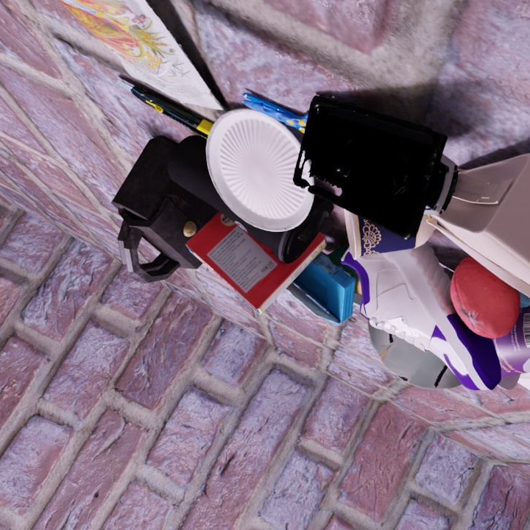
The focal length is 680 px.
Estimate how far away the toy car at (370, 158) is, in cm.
62.6
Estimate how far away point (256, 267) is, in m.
0.947
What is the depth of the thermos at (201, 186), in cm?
91.6
